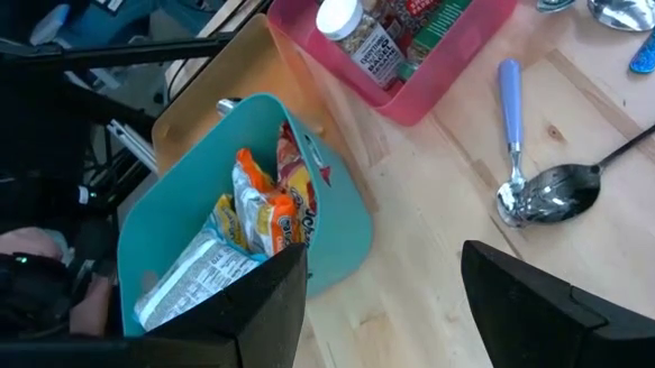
### Suppose the frame gets spun around a half turn. Would the white-capped jar seen at [358, 33] then be to the right or left of the black spoon seen at [562, 193]?
right

### Does the white-capped jar seen at [358, 33] sit sideways between the blue-handled spoon seen at [510, 101] and the image's right edge?
no

### Suppose the image is rotated 180 degrees. Which of the black spoon seen at [562, 193] or the white-capped jar seen at [358, 33] would end up nearer the top edge?
the black spoon

### Viewing this photo on a small screen that starts at the top and scrolls down, which of the black spoon seen at [562, 193] or the white-capped jar seen at [358, 33] comes into view last?
the black spoon

